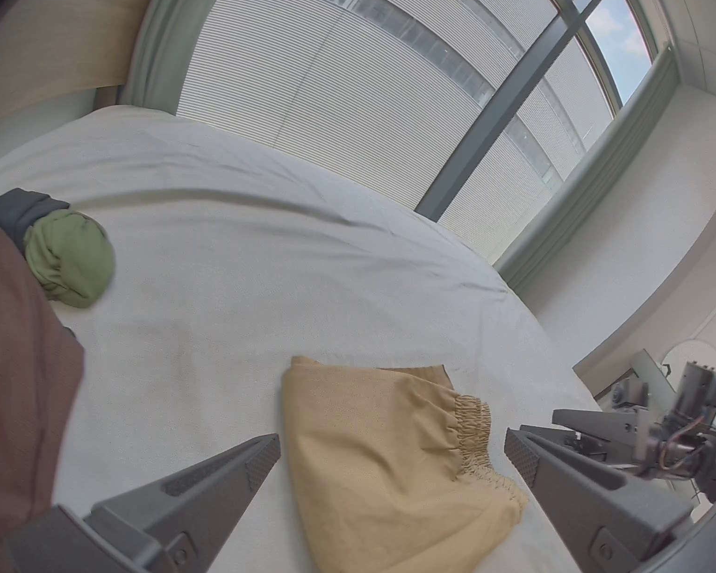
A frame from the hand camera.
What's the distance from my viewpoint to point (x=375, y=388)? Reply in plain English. About 21.2 cm from the camera.
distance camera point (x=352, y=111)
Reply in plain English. Maybe 100.7 cm.
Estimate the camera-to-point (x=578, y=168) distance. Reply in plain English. Roughly 114.1 cm.
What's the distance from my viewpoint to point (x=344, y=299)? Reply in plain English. That's 36.5 cm.
